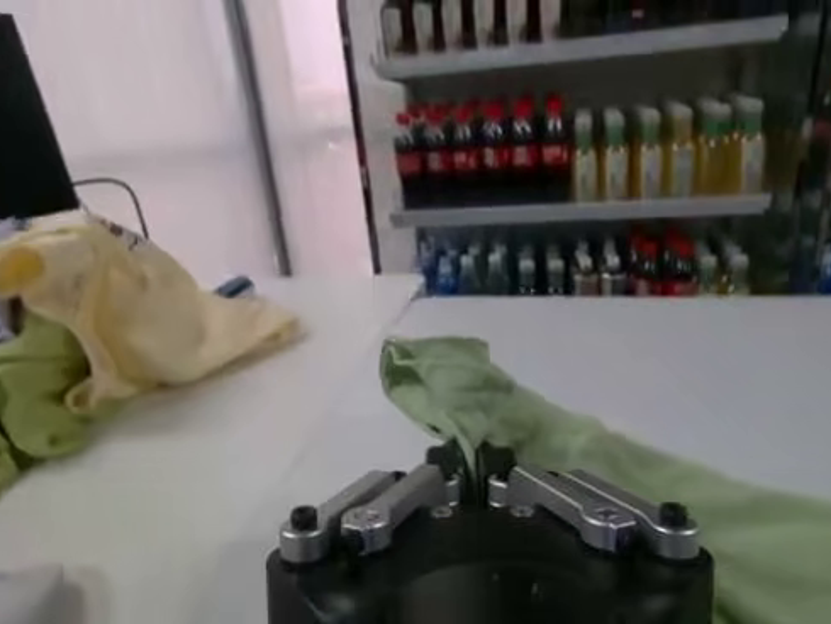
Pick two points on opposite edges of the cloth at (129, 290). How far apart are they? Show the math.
Physical span ≈ 15.4 cm
Endpoints: (112, 226), (156, 385)
Span in the image = √((156 - 112)² + (385 - 226)²) = 165 px
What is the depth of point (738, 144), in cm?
121.6
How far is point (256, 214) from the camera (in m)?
2.084
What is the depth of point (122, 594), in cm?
29.6
